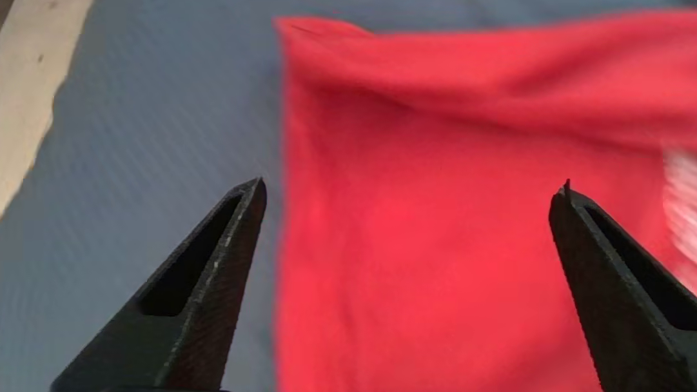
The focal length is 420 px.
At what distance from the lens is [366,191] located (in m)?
0.223

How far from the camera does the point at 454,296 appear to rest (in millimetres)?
214

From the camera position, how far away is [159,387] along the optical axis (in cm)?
6.7

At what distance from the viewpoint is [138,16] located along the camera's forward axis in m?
0.243

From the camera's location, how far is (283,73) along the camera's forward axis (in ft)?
0.762

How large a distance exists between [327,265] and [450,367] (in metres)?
0.083

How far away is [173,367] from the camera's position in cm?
7.2

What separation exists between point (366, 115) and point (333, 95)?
0.021m

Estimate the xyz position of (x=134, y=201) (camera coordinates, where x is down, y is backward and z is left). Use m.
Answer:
(0.003, -0.224, 0.111)

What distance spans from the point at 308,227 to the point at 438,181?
73mm

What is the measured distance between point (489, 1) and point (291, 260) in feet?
0.599

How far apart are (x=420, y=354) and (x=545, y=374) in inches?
2.62

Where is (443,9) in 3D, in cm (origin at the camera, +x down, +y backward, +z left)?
(-10.6, -23.6, -5.5)

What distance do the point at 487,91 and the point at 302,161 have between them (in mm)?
104

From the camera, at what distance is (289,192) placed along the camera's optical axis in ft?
0.729

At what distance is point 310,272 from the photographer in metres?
0.216

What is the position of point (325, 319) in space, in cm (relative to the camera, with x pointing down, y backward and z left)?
(6.3, -21.3, 1.1)

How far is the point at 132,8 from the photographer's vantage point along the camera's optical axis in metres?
0.244
